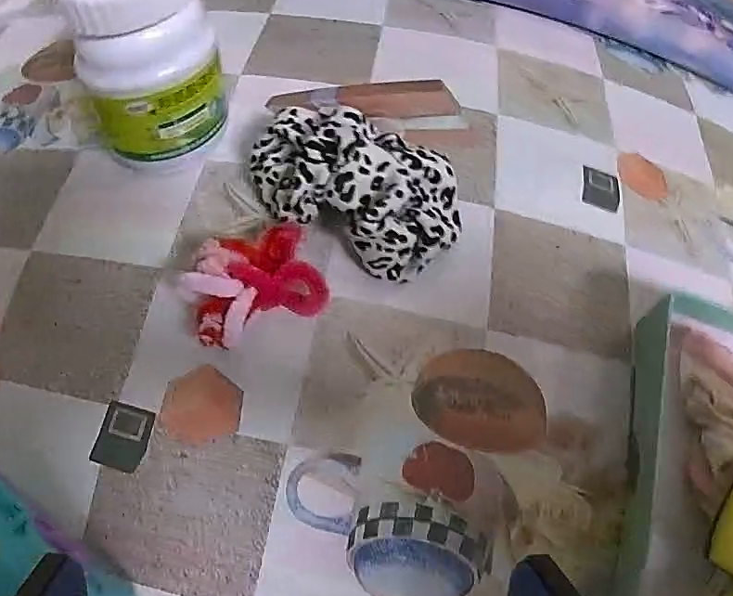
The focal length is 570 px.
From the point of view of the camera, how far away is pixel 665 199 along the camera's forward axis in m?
0.272

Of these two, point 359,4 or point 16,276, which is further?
point 359,4

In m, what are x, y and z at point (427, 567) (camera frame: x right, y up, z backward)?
(0.023, -0.092, -0.181)

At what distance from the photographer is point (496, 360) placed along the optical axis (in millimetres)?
220

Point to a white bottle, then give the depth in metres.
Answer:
[147, 55], 0.188 metres

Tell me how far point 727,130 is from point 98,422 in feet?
1.298

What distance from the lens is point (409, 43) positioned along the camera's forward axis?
1.007 ft

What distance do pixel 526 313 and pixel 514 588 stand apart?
0.469ft

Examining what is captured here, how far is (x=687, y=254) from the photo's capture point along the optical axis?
0.843 ft

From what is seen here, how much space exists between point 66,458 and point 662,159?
329 millimetres

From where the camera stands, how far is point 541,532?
0.624ft

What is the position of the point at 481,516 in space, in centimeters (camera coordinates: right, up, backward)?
(4.3, -7.7, -19.1)

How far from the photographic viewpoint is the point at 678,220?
26.6 centimetres

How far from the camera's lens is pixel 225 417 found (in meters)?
0.200

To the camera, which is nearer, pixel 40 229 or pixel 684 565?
pixel 684 565

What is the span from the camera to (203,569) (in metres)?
0.174
